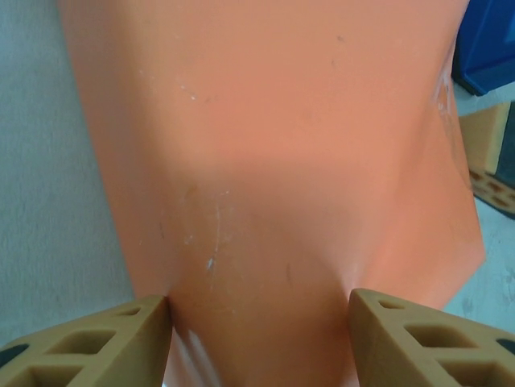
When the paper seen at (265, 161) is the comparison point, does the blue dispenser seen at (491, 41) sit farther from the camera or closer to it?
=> farther
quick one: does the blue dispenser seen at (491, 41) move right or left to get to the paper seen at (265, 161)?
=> left
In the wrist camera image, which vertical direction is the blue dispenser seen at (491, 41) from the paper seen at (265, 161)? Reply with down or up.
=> up
